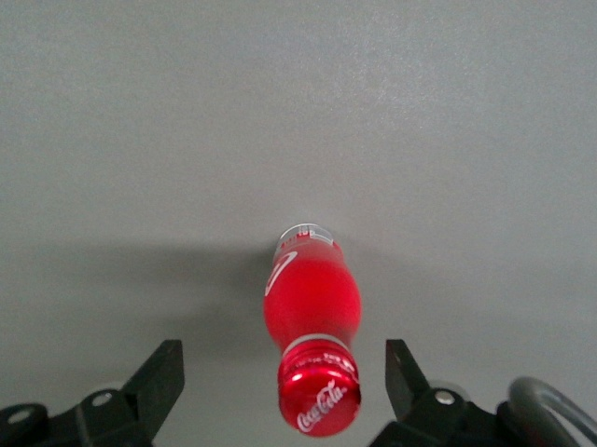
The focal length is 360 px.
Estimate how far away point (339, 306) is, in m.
0.157
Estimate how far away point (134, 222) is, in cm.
27.8
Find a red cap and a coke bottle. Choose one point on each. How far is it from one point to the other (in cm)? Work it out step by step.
Red cap: at (318, 374), depth ≈ 11.0 cm
Coke bottle: at (312, 303), depth ≈ 15.6 cm
Gap in the image plane ≈ 1.2 cm
Depth gap = 15.6 - 11.0 = 4.6 cm
Straight-line distance = √(gap in the image plane² + depth gap²) = √(1.2² + 4.6²) = 4.8 cm
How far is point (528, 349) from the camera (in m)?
0.309
